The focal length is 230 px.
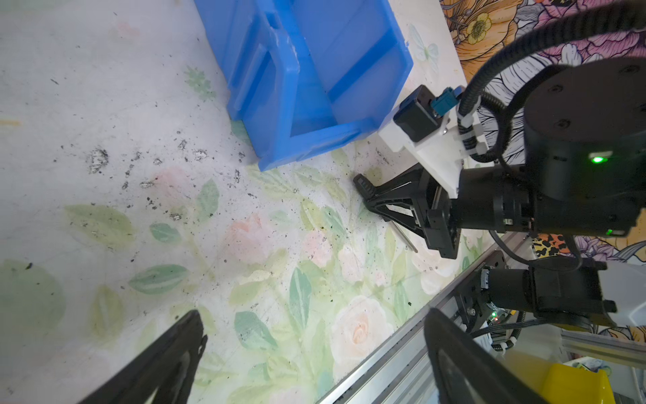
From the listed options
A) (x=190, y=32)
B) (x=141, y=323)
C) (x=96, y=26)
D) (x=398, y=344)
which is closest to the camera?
(x=141, y=323)

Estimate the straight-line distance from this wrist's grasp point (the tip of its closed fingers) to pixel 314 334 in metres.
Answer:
0.16

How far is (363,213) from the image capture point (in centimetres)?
30.1

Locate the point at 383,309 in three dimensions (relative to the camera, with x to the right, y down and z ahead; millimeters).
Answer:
(86, 135, 286)

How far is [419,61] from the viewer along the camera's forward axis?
0.47m

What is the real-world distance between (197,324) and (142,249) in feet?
0.39

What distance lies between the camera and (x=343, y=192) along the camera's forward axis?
11.44 inches

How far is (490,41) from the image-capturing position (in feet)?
1.95

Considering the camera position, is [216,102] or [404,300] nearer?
[216,102]

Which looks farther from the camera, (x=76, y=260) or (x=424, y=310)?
(x=424, y=310)

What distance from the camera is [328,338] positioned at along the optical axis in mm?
239

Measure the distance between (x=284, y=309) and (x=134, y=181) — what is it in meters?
0.17

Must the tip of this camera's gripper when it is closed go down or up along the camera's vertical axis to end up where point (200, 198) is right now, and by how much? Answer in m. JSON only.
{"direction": "up", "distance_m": 0.048}

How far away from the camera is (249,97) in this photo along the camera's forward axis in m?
0.19

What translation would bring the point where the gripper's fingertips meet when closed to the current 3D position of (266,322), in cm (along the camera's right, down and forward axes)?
(-4.5, 5.9, 11.6)

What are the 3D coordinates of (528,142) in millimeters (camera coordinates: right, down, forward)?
(135, -31, 144)

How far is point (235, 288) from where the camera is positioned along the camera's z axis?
0.20m

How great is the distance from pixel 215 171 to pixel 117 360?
5.72 inches

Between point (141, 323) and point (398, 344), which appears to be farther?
point (398, 344)

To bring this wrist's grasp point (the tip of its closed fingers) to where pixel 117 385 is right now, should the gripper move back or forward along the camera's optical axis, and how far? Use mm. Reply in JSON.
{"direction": "back", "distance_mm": 35}

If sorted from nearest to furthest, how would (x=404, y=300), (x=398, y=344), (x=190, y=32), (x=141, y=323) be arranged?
(x=141, y=323), (x=190, y=32), (x=398, y=344), (x=404, y=300)

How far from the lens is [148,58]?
0.20 meters

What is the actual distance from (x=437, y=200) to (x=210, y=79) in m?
0.25

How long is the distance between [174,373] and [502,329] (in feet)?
1.70

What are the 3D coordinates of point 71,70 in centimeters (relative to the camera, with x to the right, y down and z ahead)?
(-18.7, -8.9, 17.4)

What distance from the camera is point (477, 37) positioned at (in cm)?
61.3

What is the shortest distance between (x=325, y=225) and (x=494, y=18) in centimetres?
70.8
